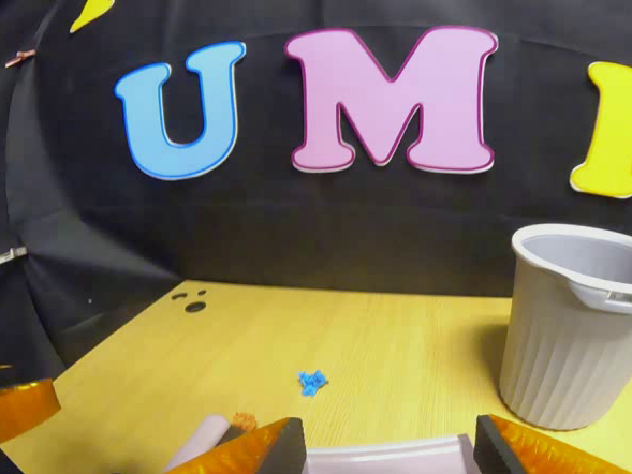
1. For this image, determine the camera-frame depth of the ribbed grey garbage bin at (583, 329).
25.0 centimeters
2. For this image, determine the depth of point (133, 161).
75.7 centimeters
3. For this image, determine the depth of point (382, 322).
65.4 centimeters
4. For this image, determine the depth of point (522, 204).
61.4 centimeters
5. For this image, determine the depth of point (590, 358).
24.8 centimeters
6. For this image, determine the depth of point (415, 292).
75.1 centimeters
